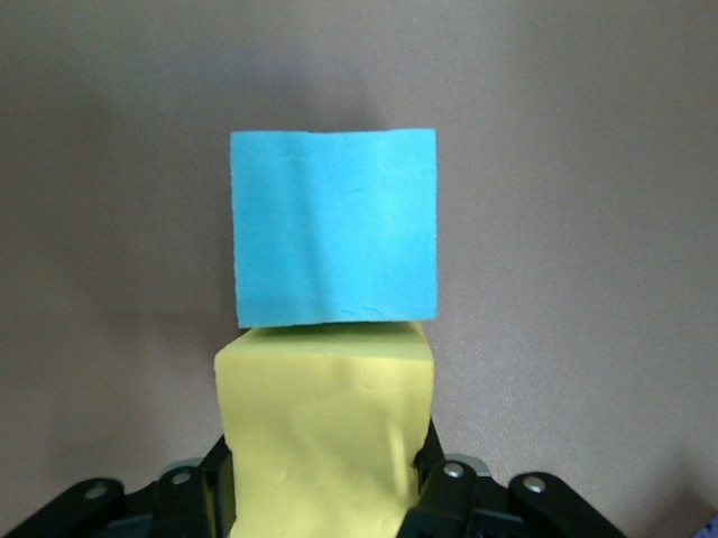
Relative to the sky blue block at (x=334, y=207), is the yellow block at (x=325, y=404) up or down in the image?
down
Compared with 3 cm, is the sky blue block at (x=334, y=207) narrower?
no
